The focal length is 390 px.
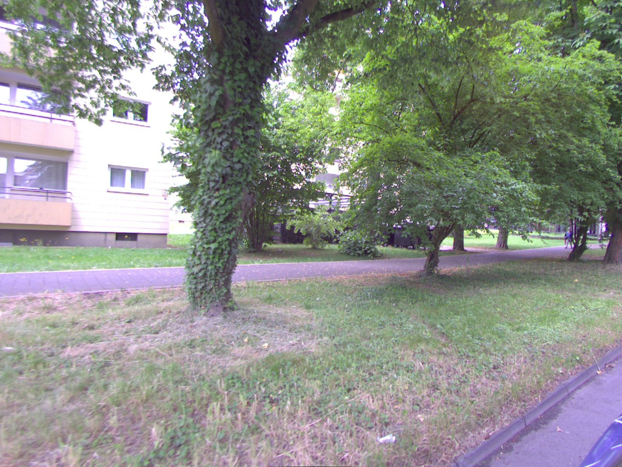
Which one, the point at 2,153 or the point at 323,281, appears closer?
the point at 323,281

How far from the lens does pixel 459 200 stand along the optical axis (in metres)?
5.77

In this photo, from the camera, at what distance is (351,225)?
25.9 feet

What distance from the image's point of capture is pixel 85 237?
14774 mm

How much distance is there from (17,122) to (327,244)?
12546 mm

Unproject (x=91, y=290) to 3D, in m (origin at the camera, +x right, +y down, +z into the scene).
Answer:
(-3.65, 0.92, 6.51)

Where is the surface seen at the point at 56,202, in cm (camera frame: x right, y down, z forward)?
(-890, -105, 1368)

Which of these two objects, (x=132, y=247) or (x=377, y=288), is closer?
(x=377, y=288)

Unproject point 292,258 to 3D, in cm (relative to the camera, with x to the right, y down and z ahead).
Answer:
(-58, 79, 1282)

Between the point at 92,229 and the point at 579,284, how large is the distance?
1596 cm

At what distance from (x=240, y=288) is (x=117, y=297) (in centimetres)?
200

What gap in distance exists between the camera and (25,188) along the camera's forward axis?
14.6 metres

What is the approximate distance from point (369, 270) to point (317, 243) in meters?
8.43

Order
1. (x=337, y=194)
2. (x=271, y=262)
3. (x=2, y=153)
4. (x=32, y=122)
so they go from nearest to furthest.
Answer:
(x=337, y=194) → (x=271, y=262) → (x=32, y=122) → (x=2, y=153)

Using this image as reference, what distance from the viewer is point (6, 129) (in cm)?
1291

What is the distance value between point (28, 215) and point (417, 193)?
13.4m

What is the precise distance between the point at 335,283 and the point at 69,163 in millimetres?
11841

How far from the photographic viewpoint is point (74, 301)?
5879 mm

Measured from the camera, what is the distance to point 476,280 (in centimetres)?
943

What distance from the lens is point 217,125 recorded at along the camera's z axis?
386 centimetres

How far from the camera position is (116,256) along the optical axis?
11393 millimetres

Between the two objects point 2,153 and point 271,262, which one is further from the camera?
point 2,153

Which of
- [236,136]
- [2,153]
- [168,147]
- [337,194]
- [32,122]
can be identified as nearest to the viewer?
[236,136]
